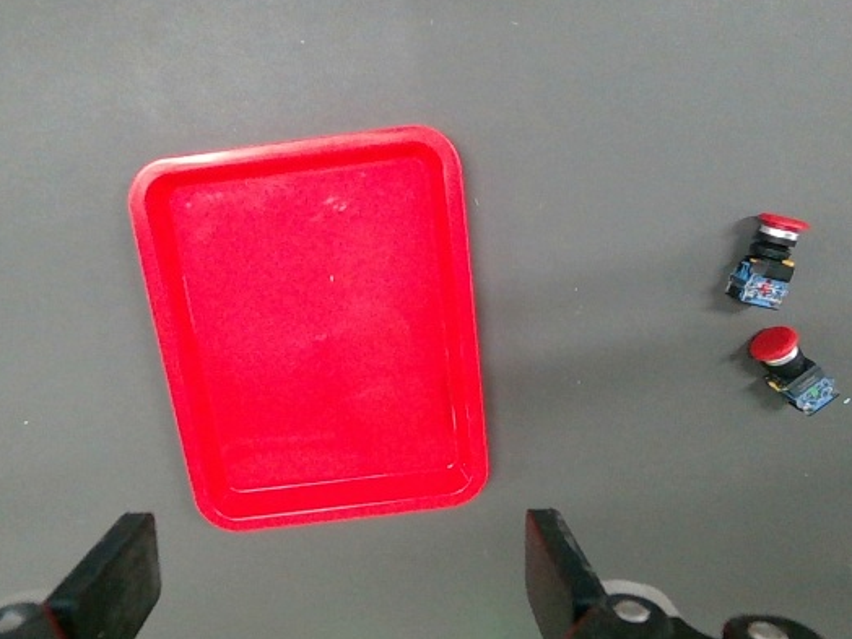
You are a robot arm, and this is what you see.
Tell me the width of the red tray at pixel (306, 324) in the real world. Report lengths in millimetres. 270 millimetres, roughly.
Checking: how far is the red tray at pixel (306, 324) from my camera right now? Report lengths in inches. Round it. Its depth is about 22 inches.
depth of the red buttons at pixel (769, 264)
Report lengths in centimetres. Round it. 52 centimetres or so.
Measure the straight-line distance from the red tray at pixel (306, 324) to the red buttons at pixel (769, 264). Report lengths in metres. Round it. It's about 0.39 metres.
